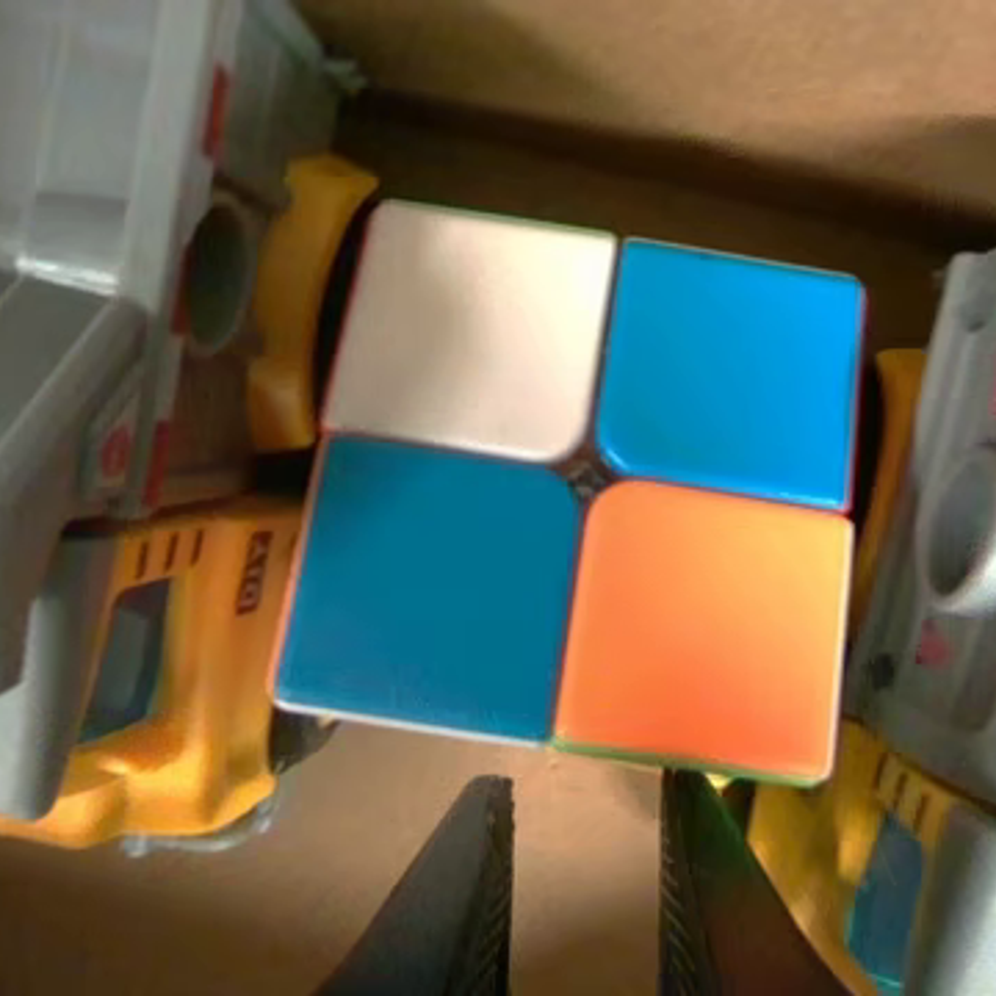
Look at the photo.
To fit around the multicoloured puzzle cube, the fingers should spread 5.5cm.
